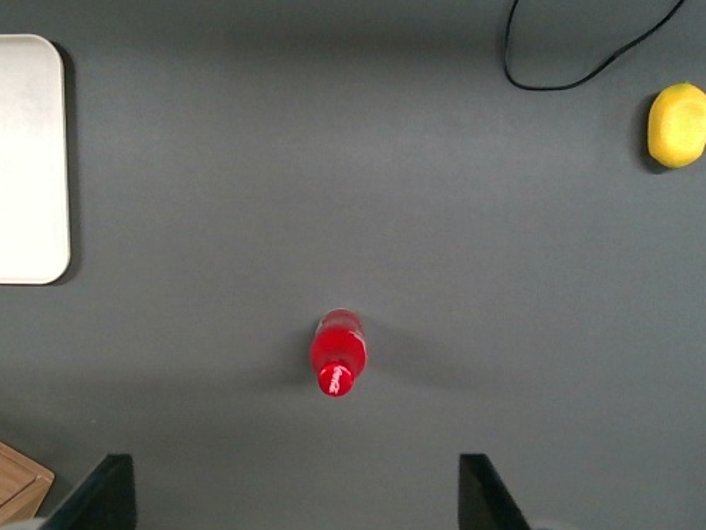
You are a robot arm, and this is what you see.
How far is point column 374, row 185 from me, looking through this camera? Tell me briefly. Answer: 596 mm or so.
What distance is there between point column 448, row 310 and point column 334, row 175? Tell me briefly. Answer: About 192 mm.
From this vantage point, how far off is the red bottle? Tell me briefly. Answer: Approximately 454 mm.
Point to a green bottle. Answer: I can't answer that: there isn't a green bottle in the photo.
